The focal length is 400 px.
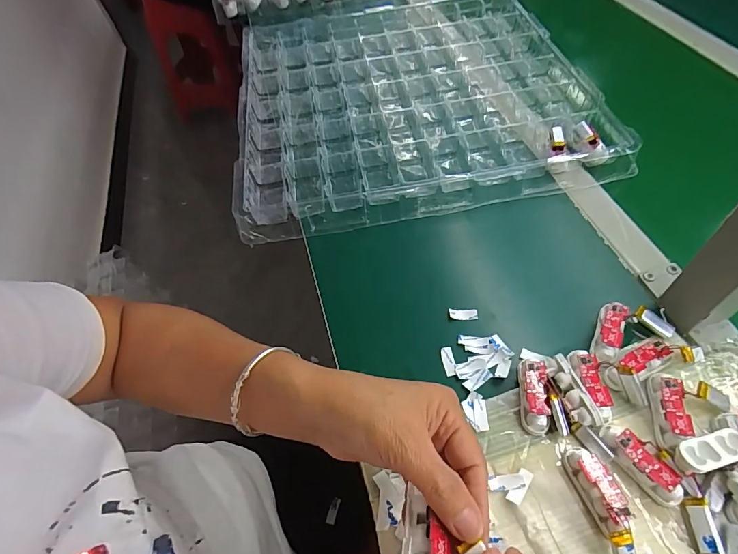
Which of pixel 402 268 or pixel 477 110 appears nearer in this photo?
pixel 402 268

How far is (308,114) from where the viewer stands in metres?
0.605

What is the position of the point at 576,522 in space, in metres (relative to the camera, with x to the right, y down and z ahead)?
(0.146, 0.172, 0.260)

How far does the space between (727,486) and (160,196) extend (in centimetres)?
185.4

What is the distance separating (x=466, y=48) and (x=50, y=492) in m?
0.698

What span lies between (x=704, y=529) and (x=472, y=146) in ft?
1.425

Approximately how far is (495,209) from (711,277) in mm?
208

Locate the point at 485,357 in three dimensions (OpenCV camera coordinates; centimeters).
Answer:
(10.3, 7.1, 34.2)

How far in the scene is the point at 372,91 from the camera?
0.596 meters

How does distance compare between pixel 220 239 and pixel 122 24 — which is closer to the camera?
pixel 220 239

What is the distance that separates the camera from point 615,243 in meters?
0.397

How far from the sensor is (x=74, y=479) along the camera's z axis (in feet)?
0.716

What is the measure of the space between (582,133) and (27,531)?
0.588m

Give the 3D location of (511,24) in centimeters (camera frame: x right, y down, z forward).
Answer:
(24.1, -42.0, 67.9)

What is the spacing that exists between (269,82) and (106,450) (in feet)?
1.908

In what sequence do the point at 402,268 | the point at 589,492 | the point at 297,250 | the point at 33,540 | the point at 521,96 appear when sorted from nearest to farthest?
the point at 33,540
the point at 589,492
the point at 402,268
the point at 521,96
the point at 297,250

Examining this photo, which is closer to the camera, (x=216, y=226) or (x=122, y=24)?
(x=216, y=226)

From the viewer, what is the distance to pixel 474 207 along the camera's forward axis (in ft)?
1.475

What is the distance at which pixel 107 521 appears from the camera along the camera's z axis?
0.233 m

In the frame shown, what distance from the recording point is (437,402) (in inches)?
9.20

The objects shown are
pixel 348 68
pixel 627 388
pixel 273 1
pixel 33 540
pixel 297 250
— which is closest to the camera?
pixel 33 540

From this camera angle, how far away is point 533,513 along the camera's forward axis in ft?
0.874

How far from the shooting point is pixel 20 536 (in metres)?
0.182
